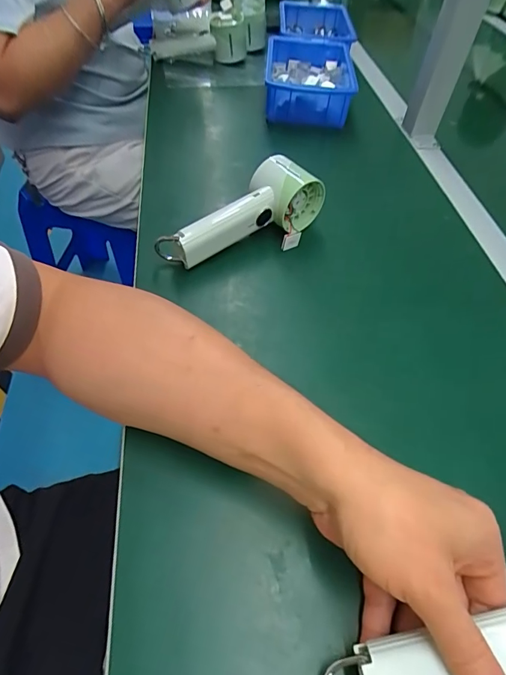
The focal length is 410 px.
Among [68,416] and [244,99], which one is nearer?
[244,99]

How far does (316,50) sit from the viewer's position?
2.342 feet

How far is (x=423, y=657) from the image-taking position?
0.691 feet

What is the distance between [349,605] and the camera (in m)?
0.257

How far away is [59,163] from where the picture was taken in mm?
805

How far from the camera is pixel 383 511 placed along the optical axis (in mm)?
207

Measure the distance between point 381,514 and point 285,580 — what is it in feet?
0.327

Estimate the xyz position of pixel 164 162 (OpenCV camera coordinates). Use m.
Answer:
(-0.134, -0.263, 0.616)

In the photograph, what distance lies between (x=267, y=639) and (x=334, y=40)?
2.704 feet

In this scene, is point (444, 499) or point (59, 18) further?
point (59, 18)

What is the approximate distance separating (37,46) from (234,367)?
2.150 feet

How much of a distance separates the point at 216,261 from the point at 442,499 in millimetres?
306

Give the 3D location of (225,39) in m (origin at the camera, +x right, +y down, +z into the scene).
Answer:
(-0.049, -0.536, 0.735)

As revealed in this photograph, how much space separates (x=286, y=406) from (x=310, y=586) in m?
0.120

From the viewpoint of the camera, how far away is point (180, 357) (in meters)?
0.270

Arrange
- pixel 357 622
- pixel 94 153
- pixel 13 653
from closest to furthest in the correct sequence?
pixel 357 622
pixel 13 653
pixel 94 153

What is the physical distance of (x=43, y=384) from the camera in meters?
1.179

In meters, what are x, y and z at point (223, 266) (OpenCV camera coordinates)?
(-0.031, -0.076, 0.433)

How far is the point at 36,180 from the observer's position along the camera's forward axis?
844 millimetres

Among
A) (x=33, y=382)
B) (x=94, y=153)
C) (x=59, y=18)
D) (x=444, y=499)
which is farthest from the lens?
(x=33, y=382)

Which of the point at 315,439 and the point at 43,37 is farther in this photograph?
the point at 43,37

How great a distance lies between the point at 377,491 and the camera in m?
0.214

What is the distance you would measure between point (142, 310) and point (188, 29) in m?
0.766
